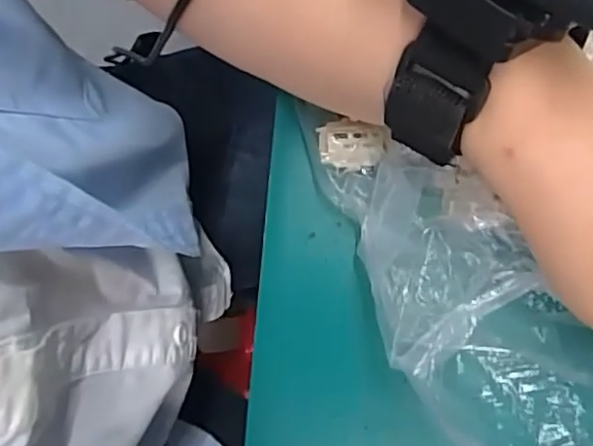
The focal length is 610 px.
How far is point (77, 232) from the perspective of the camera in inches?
8.88

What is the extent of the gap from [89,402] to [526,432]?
0.175m

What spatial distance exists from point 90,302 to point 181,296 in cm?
5.5

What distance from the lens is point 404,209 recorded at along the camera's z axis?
7.55 inches

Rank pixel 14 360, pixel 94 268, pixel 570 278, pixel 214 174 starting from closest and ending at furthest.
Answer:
pixel 570 278 < pixel 14 360 < pixel 94 268 < pixel 214 174

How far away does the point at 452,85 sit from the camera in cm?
16.2

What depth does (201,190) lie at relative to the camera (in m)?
0.463

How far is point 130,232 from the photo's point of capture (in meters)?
0.251

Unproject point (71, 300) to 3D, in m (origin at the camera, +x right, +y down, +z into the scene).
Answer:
(-0.091, 0.029, 0.268)

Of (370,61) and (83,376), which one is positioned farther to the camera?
(83,376)

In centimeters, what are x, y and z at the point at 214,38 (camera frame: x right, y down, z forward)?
(-2.9, -6.8, 21.7)

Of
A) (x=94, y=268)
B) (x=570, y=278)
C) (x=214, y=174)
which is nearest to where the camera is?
(x=570, y=278)

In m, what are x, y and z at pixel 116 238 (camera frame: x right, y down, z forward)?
(-0.070, 0.004, 0.252)

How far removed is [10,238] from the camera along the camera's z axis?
0.202 meters

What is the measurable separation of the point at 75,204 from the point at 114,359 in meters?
0.099

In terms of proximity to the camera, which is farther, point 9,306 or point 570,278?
point 9,306

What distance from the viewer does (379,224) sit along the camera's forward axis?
0.197m

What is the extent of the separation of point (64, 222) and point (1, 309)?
3.2cm

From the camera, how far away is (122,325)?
29.3 cm

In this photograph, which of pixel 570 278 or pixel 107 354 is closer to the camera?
pixel 570 278

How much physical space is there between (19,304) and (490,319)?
0.520ft

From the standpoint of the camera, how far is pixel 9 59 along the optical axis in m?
0.230
